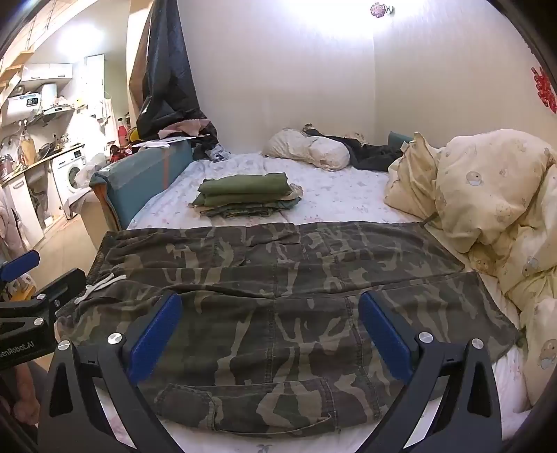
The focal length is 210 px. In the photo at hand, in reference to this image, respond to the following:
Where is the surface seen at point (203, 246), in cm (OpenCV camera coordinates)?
(-16.1, 3.5, 49.1)

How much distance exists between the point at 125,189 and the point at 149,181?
18.2cm

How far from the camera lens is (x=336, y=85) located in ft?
4.432

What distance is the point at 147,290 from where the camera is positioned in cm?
34.6

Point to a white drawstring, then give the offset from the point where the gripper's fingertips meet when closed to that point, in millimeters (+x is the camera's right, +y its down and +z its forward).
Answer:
[101, 282], offset (-354, 69, 203)

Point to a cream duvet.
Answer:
(487, 216)

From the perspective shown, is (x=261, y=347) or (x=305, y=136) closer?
(x=261, y=347)

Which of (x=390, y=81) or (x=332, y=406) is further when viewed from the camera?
(x=390, y=81)

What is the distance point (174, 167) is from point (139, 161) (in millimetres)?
356

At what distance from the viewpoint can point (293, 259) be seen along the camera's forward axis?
1.508ft

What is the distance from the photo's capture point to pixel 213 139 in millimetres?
1279

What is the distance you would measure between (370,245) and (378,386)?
345 millimetres

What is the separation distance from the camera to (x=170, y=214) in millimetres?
616

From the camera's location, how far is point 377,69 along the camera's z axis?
1.225 m

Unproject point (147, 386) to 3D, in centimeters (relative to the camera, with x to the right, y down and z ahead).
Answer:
(-16.6, 20.8, 19.5)

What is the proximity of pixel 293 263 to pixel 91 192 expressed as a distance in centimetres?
80.8

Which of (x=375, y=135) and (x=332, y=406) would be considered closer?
(x=332, y=406)

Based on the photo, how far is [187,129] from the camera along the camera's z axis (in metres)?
1.050

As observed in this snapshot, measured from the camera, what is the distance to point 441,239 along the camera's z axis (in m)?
0.475
